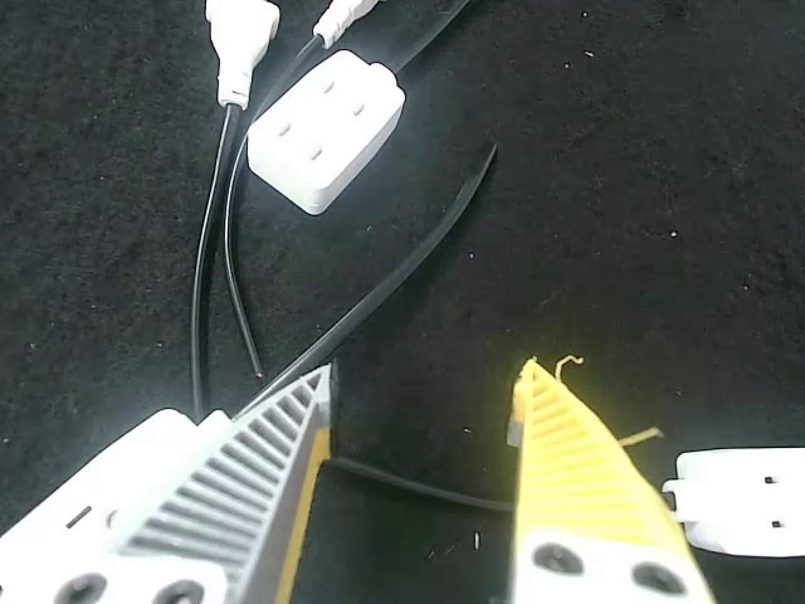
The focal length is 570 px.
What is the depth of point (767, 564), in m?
0.17
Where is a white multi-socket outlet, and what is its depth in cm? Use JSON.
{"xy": [320, 135], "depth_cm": 17.0}
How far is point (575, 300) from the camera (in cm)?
19.0
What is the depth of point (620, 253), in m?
0.20
